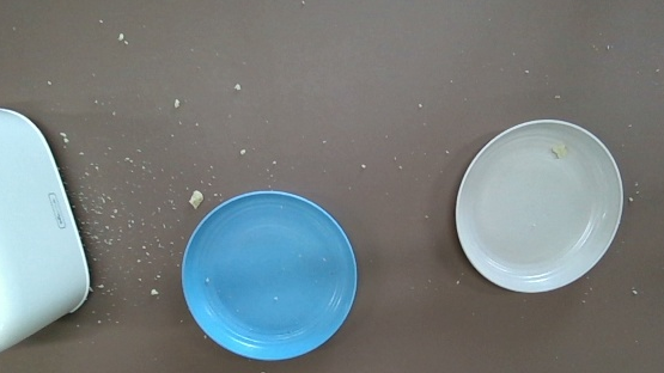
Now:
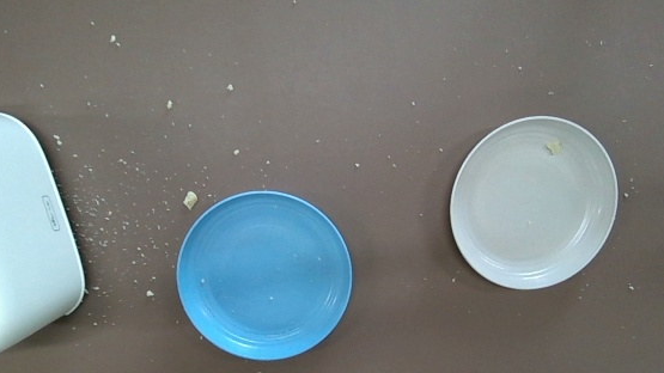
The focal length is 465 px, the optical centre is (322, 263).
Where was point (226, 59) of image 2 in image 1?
[234, 58]
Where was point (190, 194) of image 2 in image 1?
[196, 193]
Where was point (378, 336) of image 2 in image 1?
[382, 337]
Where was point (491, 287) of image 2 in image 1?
[495, 290]
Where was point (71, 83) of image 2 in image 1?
[78, 80]
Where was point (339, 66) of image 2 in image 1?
[346, 67]
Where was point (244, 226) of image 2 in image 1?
[250, 226]
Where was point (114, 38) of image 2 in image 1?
[122, 37]
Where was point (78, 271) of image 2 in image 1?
[83, 269]
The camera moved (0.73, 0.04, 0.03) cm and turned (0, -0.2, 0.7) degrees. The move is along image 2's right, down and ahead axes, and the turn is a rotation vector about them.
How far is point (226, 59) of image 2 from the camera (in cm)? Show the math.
In image 1: (234, 58)
Lens distortion: small
With the camera's turn undone = (234, 58) rotated by (0, 0.2, -0.7) degrees = (233, 59)
Parallax in x = 233 - 226 = 7 px, too small to triangulate
Depth ≈ 49.9 cm
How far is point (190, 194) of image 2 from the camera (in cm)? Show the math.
In image 1: (196, 193)
Lens distortion: small
With the camera's turn undone = (196, 193) rotated by (0, 0.2, -0.7) degrees = (197, 195)
Parallax in x = 197 - 190 = 7 px, too small to triangulate
Depth ≈ 52.5 cm
